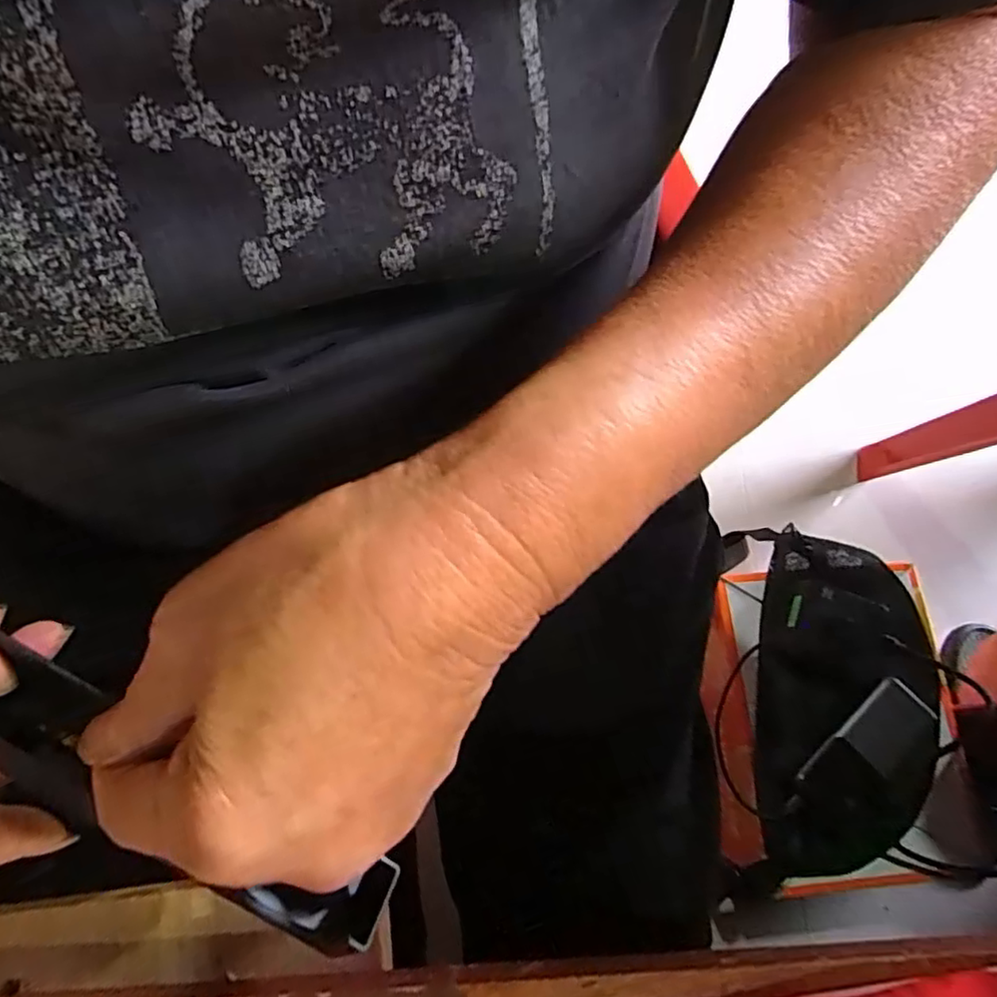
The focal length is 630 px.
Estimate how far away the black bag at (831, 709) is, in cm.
56.1
